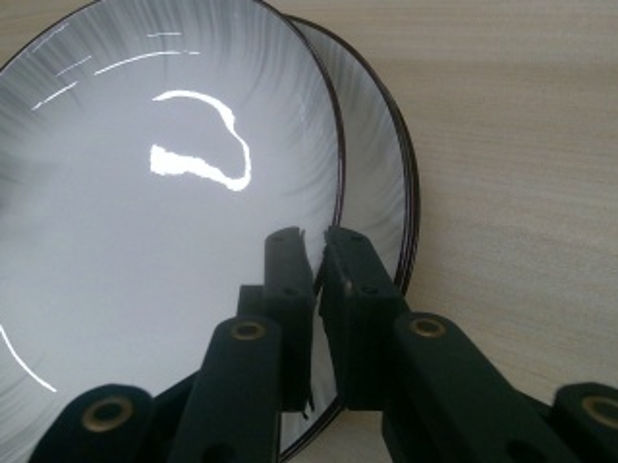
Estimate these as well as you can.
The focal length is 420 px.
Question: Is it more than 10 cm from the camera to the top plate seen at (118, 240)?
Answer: yes

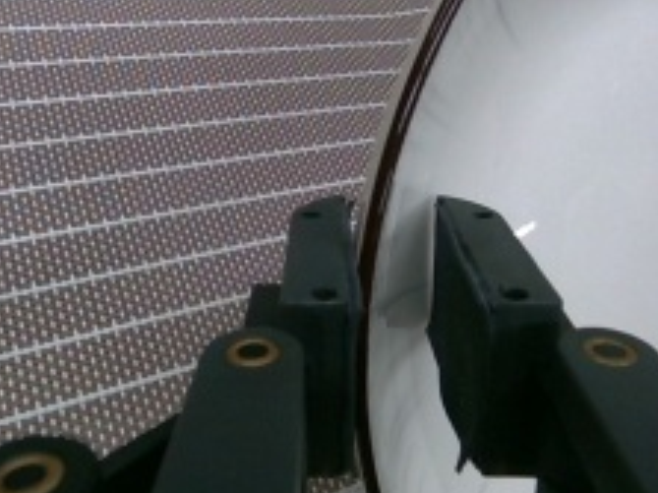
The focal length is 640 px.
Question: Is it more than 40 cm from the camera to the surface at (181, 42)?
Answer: no

